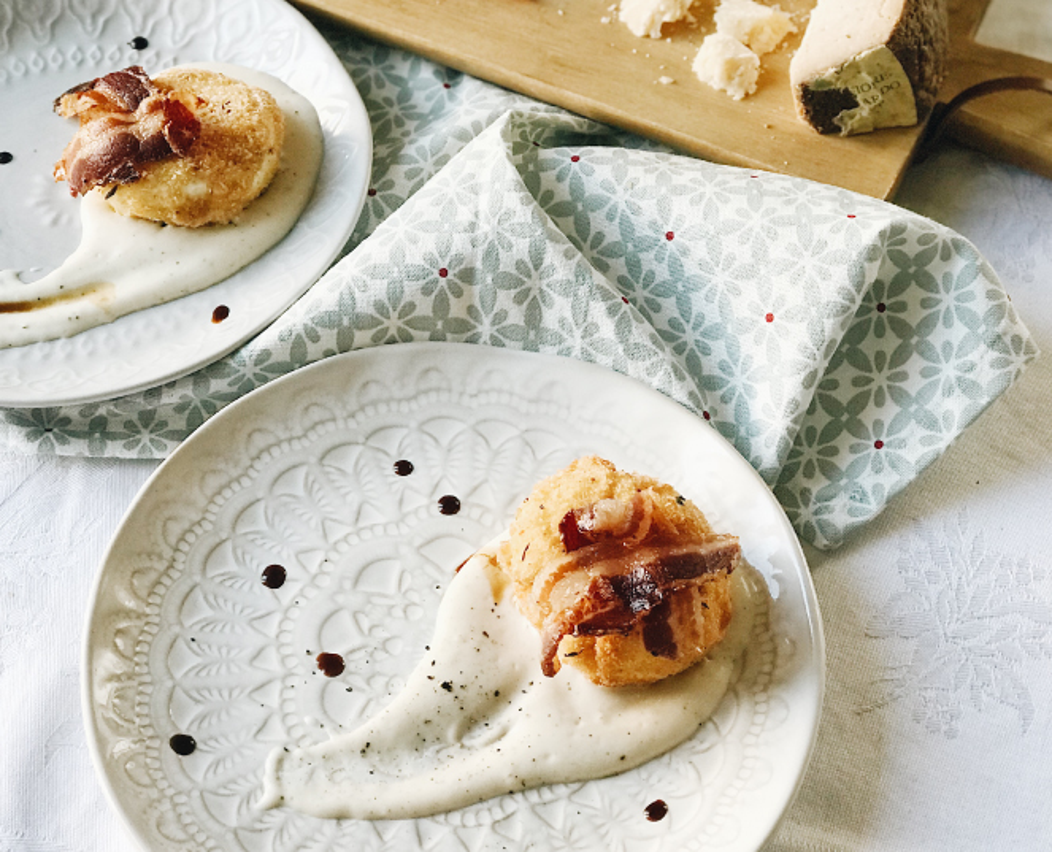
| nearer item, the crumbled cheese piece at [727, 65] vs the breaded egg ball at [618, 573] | the breaded egg ball |
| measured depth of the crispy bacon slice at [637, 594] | 15.7 in |
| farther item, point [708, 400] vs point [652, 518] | point [708, 400] |
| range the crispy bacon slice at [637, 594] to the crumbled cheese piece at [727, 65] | 8.8 in |
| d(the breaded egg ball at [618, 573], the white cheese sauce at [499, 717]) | 2.2 in |
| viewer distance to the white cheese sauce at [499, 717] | 16.4 in |
